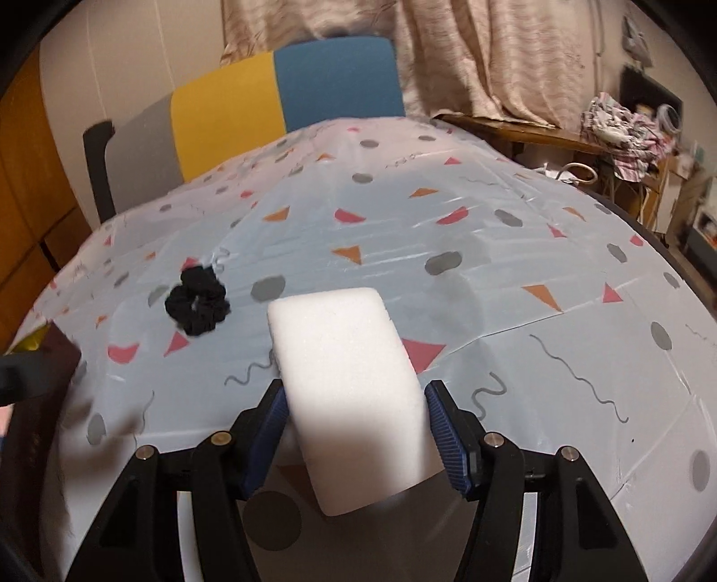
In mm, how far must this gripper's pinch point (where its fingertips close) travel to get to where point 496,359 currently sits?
82

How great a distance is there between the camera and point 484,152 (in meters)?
0.401

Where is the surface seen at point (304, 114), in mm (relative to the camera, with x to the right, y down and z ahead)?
(-157, -604, 670)

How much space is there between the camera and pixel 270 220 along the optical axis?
0.283m

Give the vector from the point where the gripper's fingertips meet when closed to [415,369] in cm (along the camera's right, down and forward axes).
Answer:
(3.2, -0.5, 2.0)

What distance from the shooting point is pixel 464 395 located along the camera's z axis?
13.2 cm

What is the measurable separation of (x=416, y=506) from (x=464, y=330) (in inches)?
4.17

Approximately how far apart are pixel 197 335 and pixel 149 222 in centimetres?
44.9

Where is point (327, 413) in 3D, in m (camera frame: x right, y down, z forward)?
(-0.011, 0.039, 0.102)

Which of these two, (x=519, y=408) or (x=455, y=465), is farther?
(x=519, y=408)

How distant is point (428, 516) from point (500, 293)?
14.9cm

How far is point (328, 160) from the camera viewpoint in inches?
13.80

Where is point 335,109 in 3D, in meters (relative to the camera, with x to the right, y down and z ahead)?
(-0.061, -0.619, 0.674)

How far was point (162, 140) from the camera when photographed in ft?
2.066

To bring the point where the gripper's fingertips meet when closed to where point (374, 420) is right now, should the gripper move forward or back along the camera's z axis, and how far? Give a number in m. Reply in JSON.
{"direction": "back", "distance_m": 0.027}

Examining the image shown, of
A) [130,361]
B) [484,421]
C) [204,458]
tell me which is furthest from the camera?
[130,361]

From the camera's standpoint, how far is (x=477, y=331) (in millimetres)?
158

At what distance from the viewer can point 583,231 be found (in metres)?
0.223

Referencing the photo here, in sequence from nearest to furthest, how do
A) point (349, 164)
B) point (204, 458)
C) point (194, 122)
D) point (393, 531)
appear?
1. point (204, 458)
2. point (393, 531)
3. point (349, 164)
4. point (194, 122)

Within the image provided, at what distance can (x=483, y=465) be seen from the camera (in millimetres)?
65

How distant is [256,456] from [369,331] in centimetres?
7.3

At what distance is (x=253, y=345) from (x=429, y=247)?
15.9cm

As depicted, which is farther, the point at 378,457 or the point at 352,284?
the point at 352,284

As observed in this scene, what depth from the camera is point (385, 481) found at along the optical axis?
0.091 meters

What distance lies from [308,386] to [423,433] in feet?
0.167

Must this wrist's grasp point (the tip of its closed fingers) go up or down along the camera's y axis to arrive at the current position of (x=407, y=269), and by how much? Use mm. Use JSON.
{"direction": "up", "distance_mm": 70}
